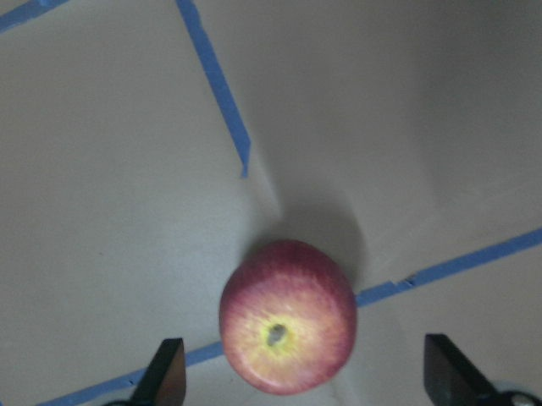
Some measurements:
How far forward along the tool axis does the red apple sit relative to the gripper's fingertips? Answer: Estimated 1.1 inches.
